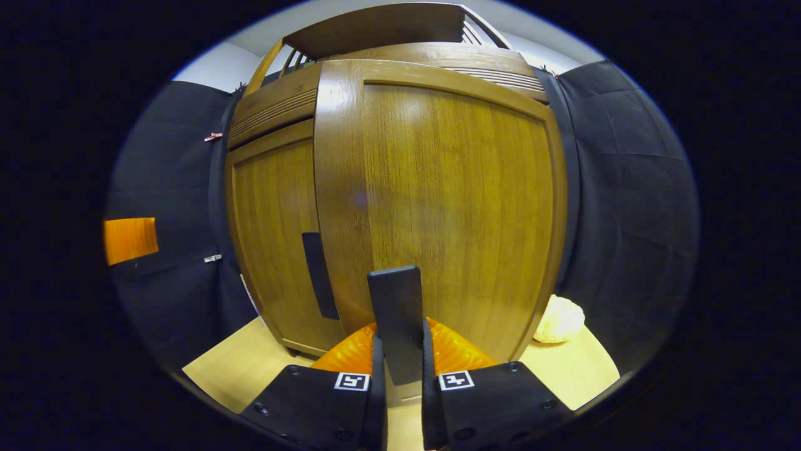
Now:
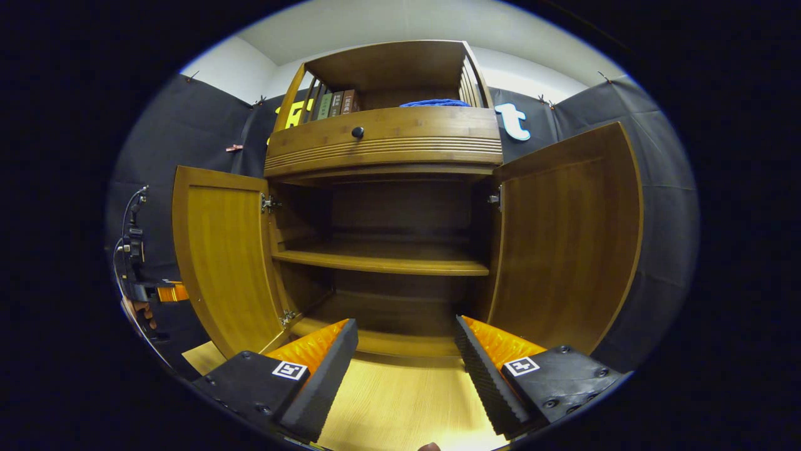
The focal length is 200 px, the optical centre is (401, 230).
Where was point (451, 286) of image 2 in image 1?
hidden
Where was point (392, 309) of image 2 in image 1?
hidden
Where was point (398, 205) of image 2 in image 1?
hidden
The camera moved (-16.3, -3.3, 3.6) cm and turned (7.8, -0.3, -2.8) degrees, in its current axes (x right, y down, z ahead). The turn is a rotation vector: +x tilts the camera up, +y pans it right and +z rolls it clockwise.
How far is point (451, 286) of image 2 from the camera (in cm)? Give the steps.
Same point in image 1: hidden, so can't triangulate
Depth by eye ≈ 76.9 cm
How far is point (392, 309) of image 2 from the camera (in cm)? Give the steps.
Same point in image 1: hidden, so can't triangulate
Depth by eye ≈ 71.3 cm
